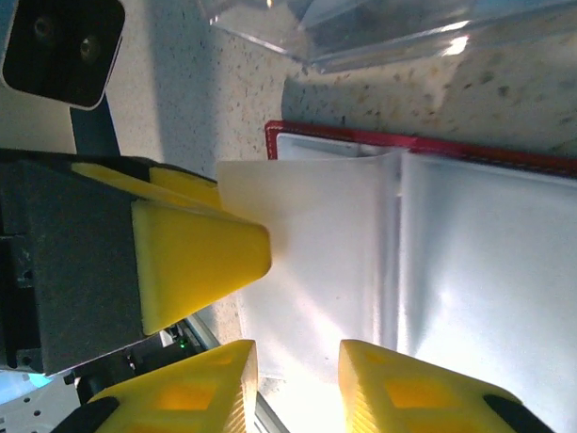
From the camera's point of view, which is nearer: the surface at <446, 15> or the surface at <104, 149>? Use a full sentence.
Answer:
In the comparison between the surface at <446, 15> and the surface at <104, 149>, the closer to the camera is the surface at <446, 15>.
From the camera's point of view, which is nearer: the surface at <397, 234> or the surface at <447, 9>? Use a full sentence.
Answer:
In the comparison between the surface at <397, 234> and the surface at <447, 9>, the closer to the camera is the surface at <447, 9>.
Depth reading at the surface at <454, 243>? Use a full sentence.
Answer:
The surface at <454, 243> appears at a camera distance of 0.11 metres.
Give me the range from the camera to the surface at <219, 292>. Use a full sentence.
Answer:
The distance between the camera and the surface at <219, 292> comes out to 0.10 metres.
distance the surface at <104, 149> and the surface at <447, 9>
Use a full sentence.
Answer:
The surface at <447, 9> lies at a distance from the surface at <104, 149> of about 0.66 metres.
